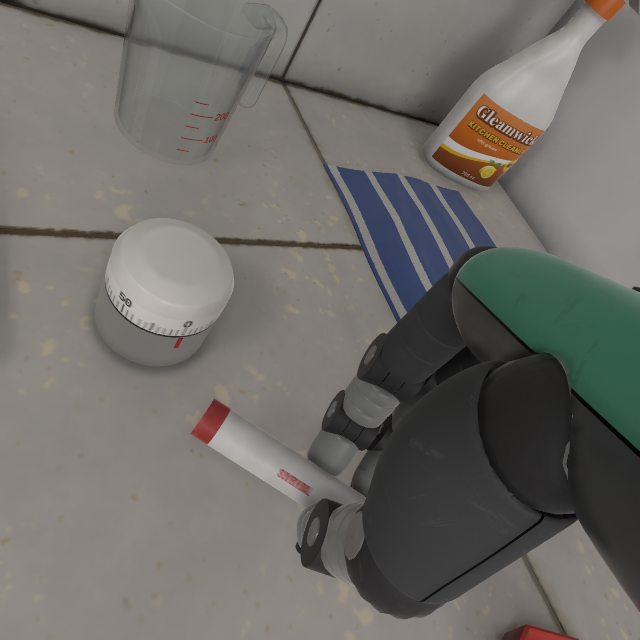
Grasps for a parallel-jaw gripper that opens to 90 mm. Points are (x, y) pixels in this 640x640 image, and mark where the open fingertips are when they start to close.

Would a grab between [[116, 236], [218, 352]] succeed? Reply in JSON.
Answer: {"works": true}

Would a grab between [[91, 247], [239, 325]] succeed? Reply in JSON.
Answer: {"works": true}

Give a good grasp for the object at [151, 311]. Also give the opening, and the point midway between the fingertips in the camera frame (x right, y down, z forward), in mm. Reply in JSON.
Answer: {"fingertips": [[86, 261], [236, 324]], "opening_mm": 83, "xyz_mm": [-83, -14, 261]}

